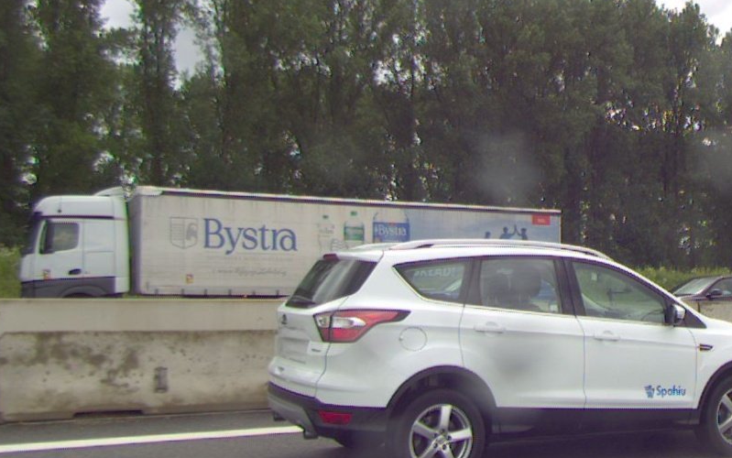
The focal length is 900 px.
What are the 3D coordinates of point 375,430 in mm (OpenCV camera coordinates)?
(75, 1275, 5987)

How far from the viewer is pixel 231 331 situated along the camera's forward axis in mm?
5799

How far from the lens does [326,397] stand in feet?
19.5

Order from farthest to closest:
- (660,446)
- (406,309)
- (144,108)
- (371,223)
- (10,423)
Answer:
(144,108), (371,223), (660,446), (406,309), (10,423)

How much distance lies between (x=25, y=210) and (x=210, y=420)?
75.7 meters

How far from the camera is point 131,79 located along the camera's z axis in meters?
84.2

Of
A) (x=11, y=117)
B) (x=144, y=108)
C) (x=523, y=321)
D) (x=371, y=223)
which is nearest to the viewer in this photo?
(x=523, y=321)

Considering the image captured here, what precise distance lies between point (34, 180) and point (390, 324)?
242 ft

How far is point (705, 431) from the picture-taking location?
26.3 feet

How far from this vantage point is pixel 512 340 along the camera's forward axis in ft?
21.0

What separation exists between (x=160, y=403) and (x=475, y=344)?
2076mm

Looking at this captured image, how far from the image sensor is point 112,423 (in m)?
5.48

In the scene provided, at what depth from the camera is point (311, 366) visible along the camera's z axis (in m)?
5.92

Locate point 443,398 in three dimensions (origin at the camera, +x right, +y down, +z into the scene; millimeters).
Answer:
(543, 1121, 6193)

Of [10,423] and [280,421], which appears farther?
[280,421]

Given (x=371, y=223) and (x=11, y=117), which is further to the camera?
(x=11, y=117)

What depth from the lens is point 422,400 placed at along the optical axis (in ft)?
20.2

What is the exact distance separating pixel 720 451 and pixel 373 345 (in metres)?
3.22

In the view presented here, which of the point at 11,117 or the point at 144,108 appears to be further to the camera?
the point at 144,108

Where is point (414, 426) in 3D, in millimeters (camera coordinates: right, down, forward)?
(334, 1281, 6103)

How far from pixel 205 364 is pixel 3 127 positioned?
236ft

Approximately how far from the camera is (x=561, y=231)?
1232 inches

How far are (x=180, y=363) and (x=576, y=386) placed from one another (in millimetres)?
2795
